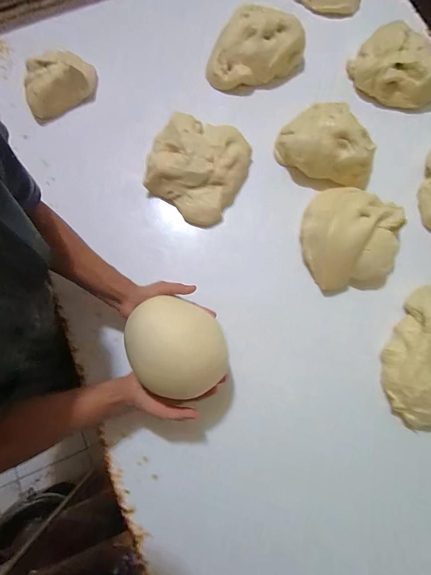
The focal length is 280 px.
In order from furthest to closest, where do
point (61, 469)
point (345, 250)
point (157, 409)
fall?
point (61, 469) → point (345, 250) → point (157, 409)

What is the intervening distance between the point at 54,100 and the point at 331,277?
0.661 m

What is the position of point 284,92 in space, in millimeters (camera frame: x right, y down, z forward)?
(258, -732, 1058)

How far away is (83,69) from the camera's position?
0.577m

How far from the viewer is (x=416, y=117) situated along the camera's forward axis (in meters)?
0.631

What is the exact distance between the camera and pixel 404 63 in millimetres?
571

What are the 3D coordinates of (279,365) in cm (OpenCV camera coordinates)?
(17.3, 21.2, 76.6)

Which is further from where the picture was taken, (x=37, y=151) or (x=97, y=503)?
(x=97, y=503)

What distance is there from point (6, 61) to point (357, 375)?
1092 mm

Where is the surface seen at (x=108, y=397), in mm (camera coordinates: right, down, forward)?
(-163, 168, 431)

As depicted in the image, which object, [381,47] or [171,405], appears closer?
[171,405]

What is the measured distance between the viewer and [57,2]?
65.3 cm

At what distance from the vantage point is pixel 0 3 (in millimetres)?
626

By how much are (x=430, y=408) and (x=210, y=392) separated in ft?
1.196

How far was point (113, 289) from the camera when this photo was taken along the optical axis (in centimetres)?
44.7

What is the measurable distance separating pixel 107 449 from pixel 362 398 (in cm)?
56.6

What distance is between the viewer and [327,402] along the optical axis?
70.1 cm

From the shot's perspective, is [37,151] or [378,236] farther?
[37,151]

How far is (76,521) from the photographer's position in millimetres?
755

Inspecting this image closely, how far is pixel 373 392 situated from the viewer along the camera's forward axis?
65.9 cm

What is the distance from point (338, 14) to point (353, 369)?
0.857 metres

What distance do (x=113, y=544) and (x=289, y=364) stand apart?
1.762 ft

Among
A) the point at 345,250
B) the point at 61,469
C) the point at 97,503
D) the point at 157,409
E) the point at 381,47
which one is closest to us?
the point at 157,409
